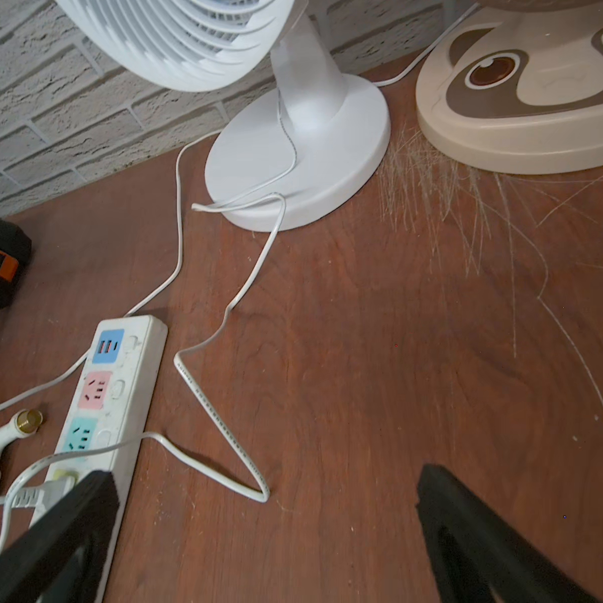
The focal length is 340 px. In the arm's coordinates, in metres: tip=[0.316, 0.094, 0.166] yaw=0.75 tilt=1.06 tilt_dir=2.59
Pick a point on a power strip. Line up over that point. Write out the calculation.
Power strip: pixel (119, 375)
Where the gripper would land: (376, 505)
Error right in the picture ≈ -0.224 m
Error up in the picture ≈ 0.100 m
Picture right, in the arm's axes = (cos(yaw), sin(yaw)) = (cos(0.75), sin(0.75)) = (0.732, 0.682)
Picture up, in the arm's axes = (-sin(yaw), cos(yaw)) = (-0.682, 0.732)
Move = error right · picture right + error up · picture up = -0.224 · (0.732, 0.682) + 0.100 · (-0.682, 0.732) = (-0.232, -0.080) m
Goal = tip + move = (0.316, 0.094) + (-0.232, -0.080) = (0.084, 0.014) m
Distance to move = √((-0.232)² + (-0.080)²) = 0.245 m
Lined up already (within 0.02 m)? 0.245 ≥ 0.02, so no
